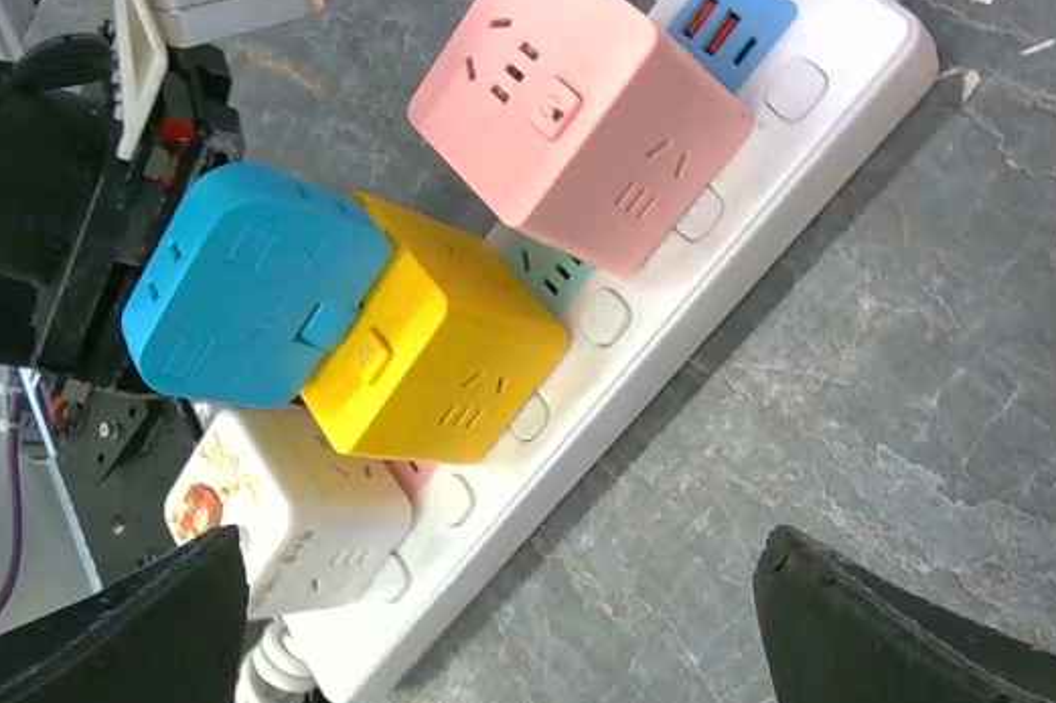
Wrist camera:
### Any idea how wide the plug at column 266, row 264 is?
5.5 cm

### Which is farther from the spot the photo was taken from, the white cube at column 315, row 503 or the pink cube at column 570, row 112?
the white cube

